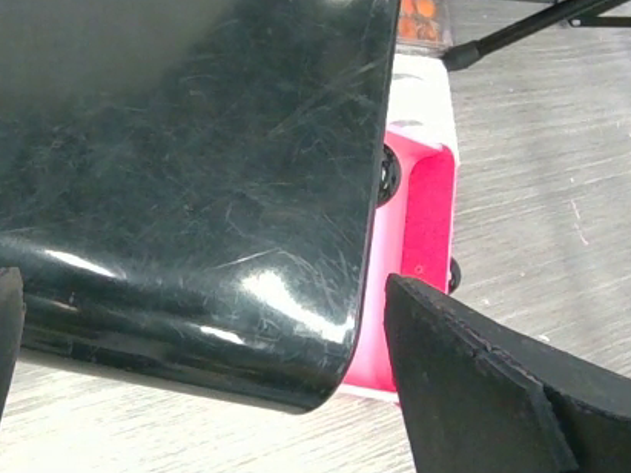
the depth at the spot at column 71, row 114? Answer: 185 millimetres
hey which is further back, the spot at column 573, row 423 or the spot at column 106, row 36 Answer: The spot at column 106, row 36
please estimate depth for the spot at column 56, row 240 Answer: 176 millimetres
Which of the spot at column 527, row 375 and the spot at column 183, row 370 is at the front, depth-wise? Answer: The spot at column 527, row 375
